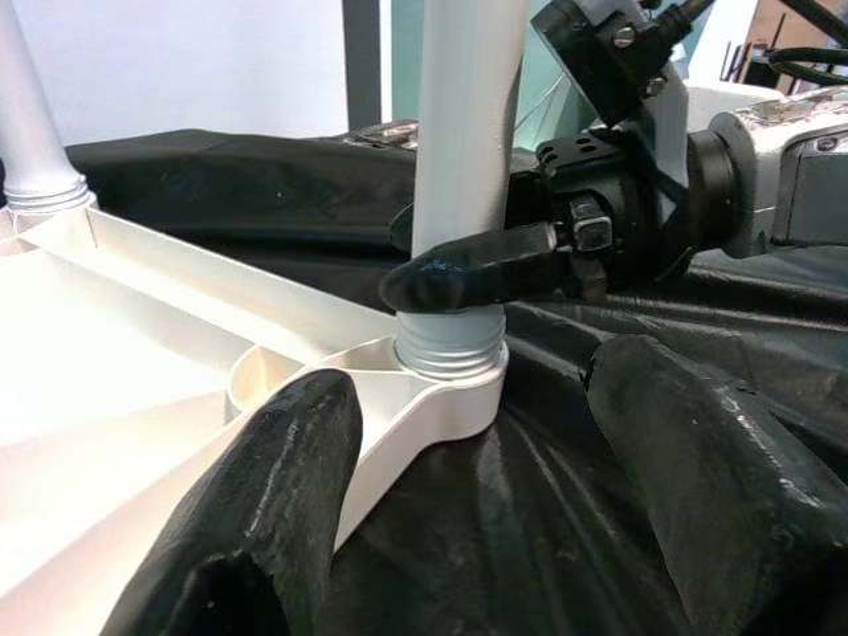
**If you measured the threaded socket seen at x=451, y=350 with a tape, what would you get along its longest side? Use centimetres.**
4.5 centimeters.

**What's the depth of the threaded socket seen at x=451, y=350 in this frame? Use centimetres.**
Approximately 21.4 centimeters.

